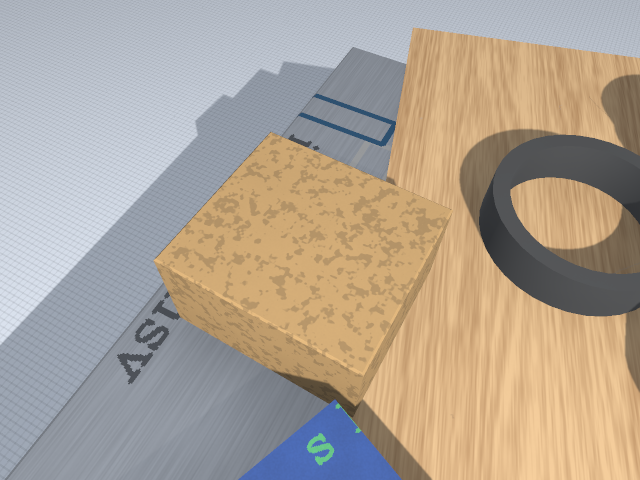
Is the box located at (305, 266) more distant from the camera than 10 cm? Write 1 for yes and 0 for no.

1

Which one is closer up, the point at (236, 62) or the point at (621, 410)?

point at (621, 410)

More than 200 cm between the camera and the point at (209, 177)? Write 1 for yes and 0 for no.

0

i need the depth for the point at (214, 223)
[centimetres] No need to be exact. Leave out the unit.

19

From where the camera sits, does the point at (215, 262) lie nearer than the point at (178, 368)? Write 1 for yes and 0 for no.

1

